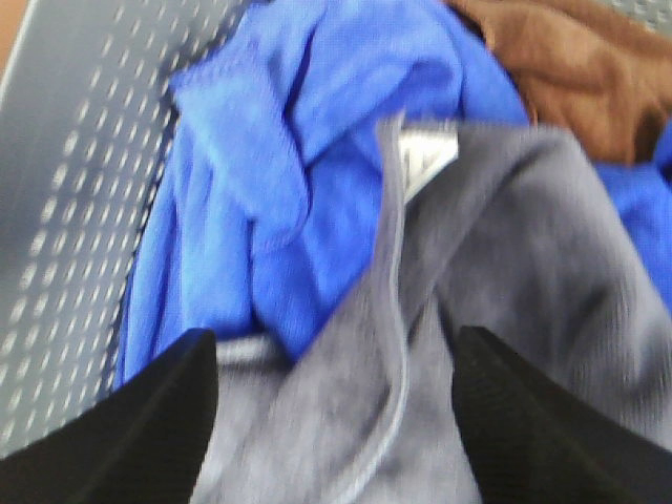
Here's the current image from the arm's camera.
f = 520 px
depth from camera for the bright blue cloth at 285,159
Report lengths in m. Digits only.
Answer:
0.196
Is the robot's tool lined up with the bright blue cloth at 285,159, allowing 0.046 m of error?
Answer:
Yes.
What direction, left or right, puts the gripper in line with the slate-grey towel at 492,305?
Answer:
right
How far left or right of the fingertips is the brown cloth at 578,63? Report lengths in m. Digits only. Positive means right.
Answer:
+0.113
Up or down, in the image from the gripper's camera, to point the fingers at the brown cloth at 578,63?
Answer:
up
